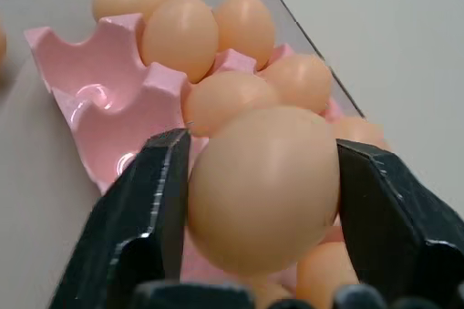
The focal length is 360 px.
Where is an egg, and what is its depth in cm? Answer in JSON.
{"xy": [264, 190], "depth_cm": 8.0}
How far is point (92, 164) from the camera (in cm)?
14.3
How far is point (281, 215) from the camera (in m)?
0.080
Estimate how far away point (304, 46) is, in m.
0.297
